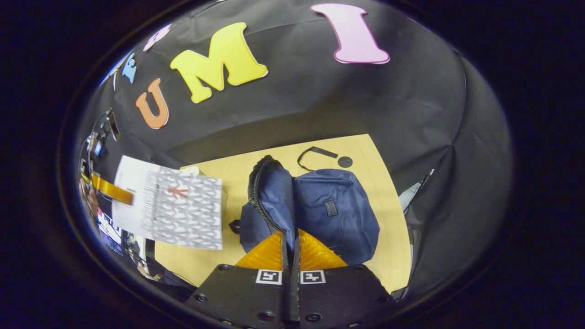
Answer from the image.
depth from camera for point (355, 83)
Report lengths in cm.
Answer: Its depth is about 37.6 cm.
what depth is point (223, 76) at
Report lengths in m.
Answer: Depth: 0.391 m.
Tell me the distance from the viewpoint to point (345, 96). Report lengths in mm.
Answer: It's 430 mm away.
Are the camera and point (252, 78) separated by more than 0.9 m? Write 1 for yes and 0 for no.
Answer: 0
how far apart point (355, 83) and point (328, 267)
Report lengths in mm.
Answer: Looks like 558 mm.
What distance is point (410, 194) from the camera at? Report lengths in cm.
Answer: It's about 91.9 cm away.
